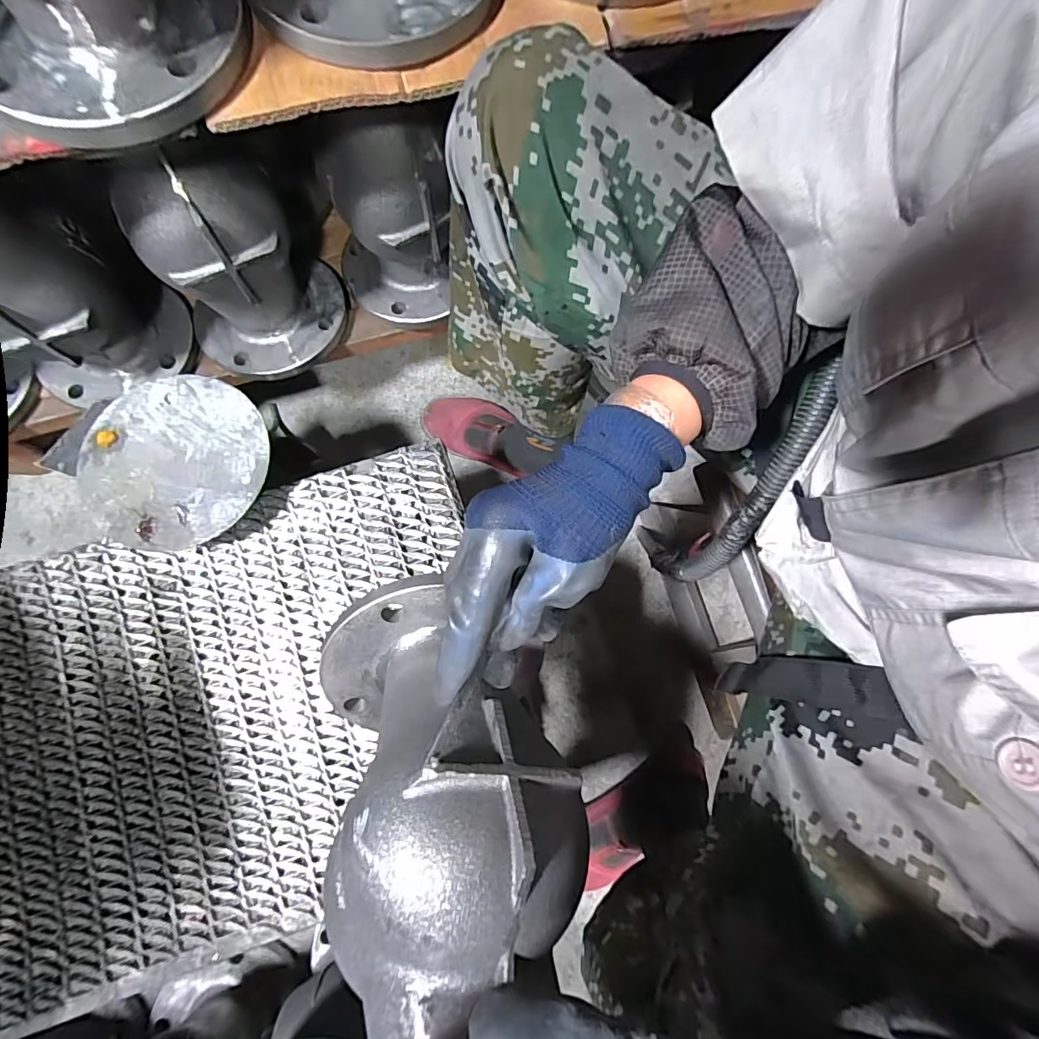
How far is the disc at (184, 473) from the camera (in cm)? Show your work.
Endpoints: (76, 463), (269, 463)
Actual span ≈ 17.8 cm
Span in pixels = 269 − 76 = 193 px
Focal length ≈ 490 px
Distance = focal length × actual span ÷ span in pixels = 490 × 17.8 ÷ 193 = 45.2 cm
